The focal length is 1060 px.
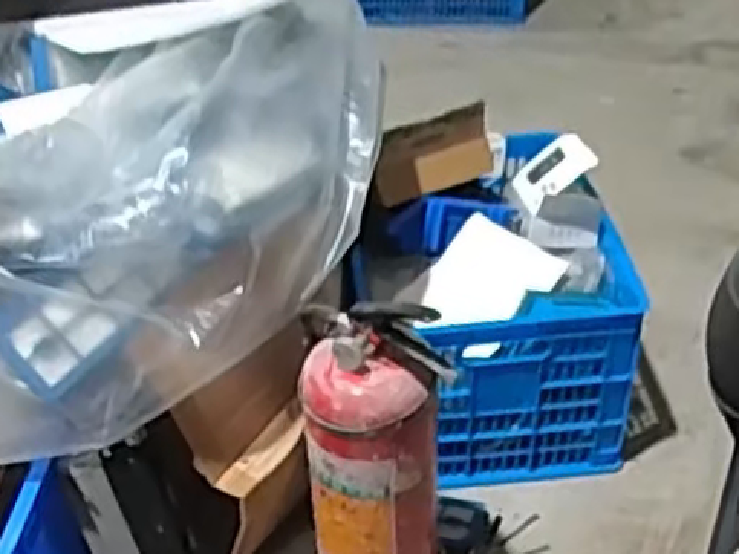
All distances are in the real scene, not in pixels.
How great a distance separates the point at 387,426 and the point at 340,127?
13.83 inches

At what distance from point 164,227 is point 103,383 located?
0.158m

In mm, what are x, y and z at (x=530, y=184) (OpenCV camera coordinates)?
(211, -118, 1457)

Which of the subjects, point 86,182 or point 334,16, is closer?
point 86,182

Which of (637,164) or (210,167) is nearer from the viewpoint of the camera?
(210,167)

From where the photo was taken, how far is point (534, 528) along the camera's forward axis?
4.167ft

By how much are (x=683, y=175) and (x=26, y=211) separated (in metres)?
1.361

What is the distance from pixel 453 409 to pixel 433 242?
228 mm

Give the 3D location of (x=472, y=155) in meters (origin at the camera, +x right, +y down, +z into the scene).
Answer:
(0.128, -0.151, 1.401)

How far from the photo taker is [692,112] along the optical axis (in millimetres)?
2167

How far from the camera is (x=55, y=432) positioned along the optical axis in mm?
988

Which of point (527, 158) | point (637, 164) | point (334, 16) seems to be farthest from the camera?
point (637, 164)

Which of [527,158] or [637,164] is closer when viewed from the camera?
[527,158]

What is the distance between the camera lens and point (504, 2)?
2.654 m

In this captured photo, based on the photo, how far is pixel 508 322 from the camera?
128.2 cm

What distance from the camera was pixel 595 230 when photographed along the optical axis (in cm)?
140.3

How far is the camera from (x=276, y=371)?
3.636 feet

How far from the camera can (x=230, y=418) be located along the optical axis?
1.087 meters

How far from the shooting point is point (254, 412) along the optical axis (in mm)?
1106

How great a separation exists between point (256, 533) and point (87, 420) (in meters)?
0.271

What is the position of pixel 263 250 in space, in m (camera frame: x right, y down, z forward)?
(-0.106, -0.024, 1.048)

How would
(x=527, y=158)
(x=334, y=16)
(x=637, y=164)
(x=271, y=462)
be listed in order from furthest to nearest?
1. (x=637, y=164)
2. (x=527, y=158)
3. (x=334, y=16)
4. (x=271, y=462)

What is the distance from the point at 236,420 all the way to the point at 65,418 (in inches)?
7.40
